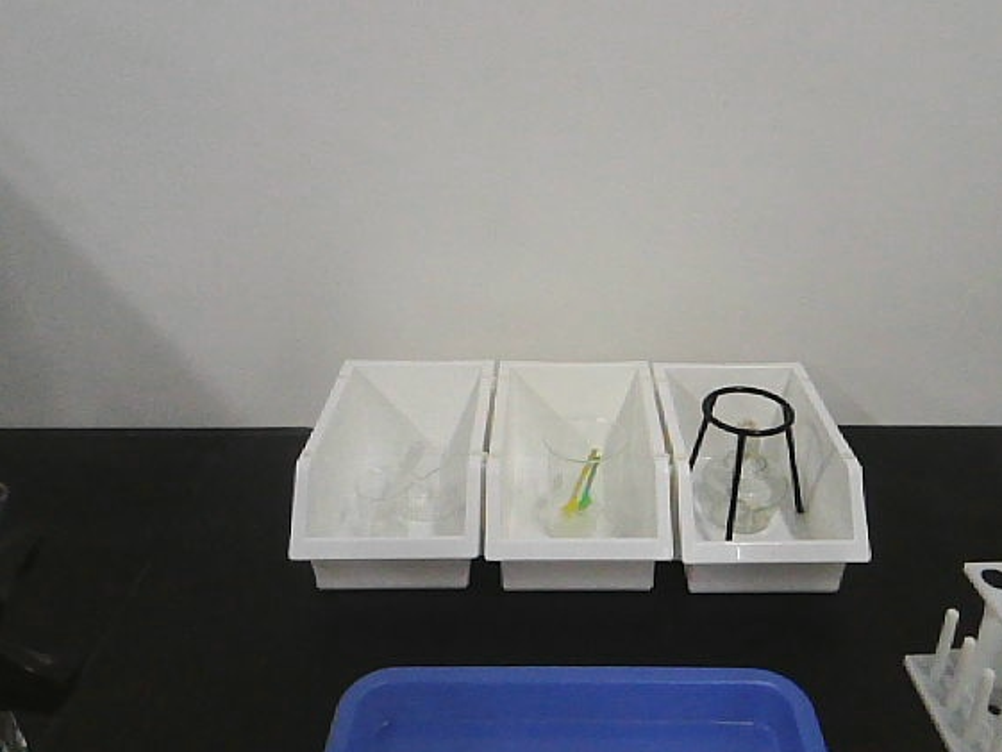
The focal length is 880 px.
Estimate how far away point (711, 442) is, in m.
0.920
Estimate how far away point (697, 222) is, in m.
0.905
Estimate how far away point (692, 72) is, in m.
0.845
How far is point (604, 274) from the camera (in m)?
0.930
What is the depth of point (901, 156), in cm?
88.7
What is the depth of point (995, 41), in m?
0.840
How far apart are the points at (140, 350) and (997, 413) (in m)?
0.964
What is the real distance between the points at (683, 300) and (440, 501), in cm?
32.8
